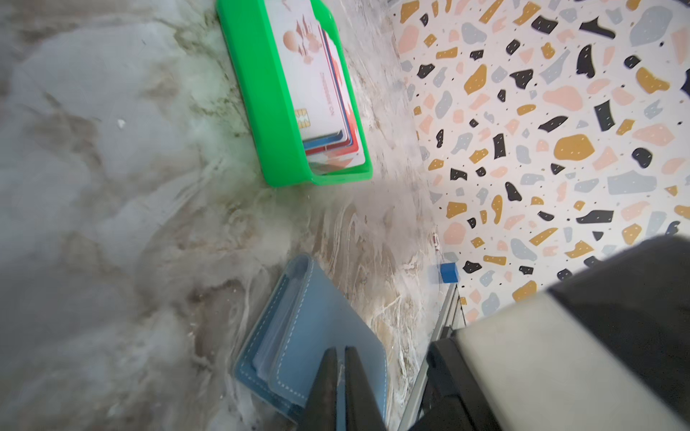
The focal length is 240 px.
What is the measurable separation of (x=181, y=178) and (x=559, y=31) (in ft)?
2.423

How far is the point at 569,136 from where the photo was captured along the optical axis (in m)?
0.513

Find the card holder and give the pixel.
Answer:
(298,317)

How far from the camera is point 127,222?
9.4cm

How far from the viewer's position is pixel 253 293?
0.133 metres

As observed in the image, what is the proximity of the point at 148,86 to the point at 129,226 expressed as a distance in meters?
0.061

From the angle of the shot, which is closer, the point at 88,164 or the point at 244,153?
the point at 88,164

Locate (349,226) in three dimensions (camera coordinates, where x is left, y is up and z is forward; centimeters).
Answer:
(-0.8, -0.3, 23.4)

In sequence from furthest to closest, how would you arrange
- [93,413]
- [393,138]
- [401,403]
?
[393,138], [401,403], [93,413]

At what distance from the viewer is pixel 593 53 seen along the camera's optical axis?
0.480 m

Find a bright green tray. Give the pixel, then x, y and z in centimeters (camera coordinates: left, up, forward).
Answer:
[261,111], at (4.6, 6.1, 14.0)

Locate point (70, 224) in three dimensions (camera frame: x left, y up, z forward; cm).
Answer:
(9.1, 0.0, 8.1)

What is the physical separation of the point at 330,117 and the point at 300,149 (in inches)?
1.73

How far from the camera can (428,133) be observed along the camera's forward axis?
641mm

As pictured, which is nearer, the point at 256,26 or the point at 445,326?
the point at 256,26

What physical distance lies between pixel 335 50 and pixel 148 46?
0.422 ft

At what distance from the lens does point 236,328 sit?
4.76 inches

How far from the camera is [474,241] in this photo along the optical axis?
2.047 feet

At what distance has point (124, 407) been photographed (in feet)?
0.274
